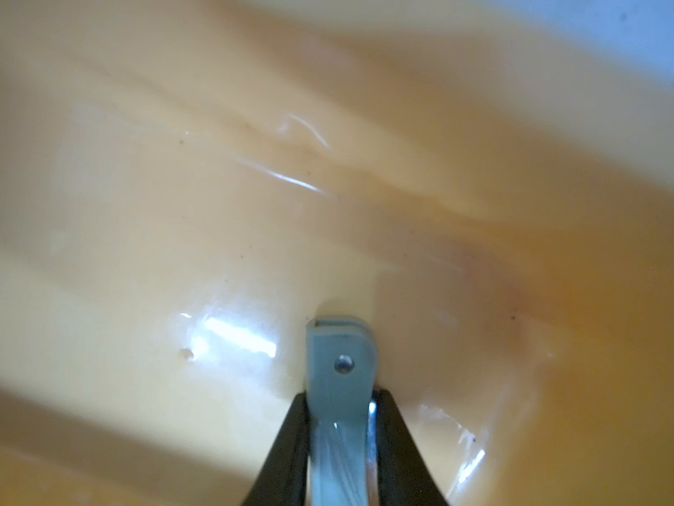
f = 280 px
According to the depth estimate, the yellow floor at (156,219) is 0.088 m from the camera.
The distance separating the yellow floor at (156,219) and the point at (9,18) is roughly 0.062 m.
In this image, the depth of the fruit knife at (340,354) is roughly 0.083 m.
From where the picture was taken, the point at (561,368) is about 0.092 m away.
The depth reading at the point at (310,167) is 0.082 m.
